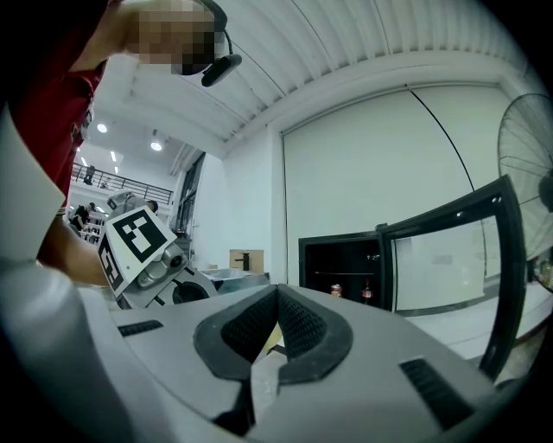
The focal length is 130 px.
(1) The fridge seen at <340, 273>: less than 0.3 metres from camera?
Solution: No
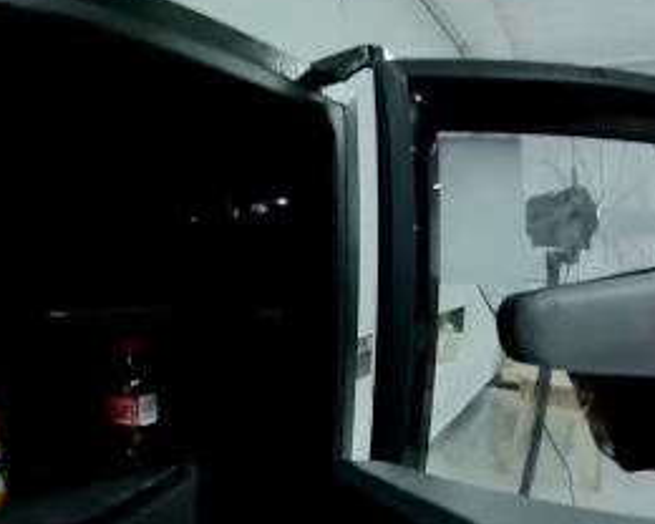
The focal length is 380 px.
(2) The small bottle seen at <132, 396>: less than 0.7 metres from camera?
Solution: Yes
